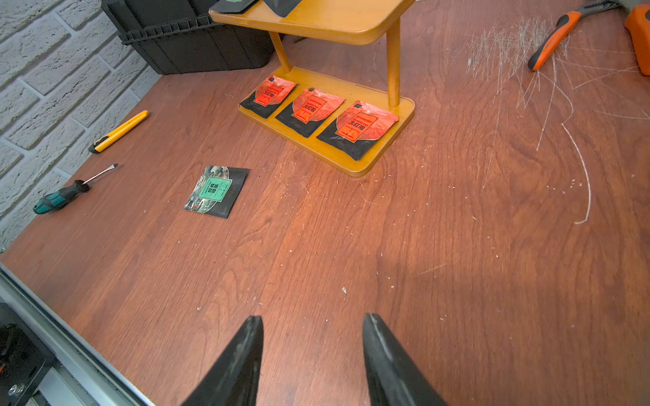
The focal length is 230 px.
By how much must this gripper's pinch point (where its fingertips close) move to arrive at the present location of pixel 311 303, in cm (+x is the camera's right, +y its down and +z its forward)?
(-0.3, 5.0, 14.0)

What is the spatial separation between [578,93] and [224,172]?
0.47 meters

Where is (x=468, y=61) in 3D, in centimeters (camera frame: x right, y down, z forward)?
(23.4, -19.5, 34.5)

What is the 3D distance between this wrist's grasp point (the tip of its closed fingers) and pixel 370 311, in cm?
14.3

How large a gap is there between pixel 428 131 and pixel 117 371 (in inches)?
18.03

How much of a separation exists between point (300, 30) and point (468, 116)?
23.2cm

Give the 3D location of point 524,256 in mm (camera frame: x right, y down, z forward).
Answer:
(192, 49, 206)

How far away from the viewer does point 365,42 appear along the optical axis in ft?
0.65

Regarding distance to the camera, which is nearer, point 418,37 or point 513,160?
point 513,160

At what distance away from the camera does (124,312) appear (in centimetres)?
29.3

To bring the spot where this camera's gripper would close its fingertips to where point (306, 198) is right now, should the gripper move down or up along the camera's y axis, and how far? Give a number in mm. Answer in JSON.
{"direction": "up", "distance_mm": 52}

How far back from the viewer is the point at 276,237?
286mm

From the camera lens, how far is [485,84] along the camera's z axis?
314 millimetres

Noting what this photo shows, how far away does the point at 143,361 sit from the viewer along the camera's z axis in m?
0.25

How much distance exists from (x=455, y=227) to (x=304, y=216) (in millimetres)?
168

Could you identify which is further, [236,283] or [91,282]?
[91,282]

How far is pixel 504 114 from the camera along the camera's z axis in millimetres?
283

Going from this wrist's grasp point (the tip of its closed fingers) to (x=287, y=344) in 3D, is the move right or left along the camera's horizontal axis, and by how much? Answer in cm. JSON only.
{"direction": "left", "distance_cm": 2.6}

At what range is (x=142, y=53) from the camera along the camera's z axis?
623mm

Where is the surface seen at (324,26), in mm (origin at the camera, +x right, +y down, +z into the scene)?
(10, -148, 209)

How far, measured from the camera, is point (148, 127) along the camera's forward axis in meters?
0.52

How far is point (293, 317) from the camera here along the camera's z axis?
0.23 metres

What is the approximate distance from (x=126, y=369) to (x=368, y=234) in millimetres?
305

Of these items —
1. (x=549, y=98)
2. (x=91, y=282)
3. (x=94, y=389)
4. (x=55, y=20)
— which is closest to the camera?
(x=94, y=389)

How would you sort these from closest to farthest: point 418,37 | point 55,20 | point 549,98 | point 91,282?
point 549,98, point 91,282, point 418,37, point 55,20

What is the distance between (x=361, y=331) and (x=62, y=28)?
0.86m

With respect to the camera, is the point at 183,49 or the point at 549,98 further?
the point at 183,49
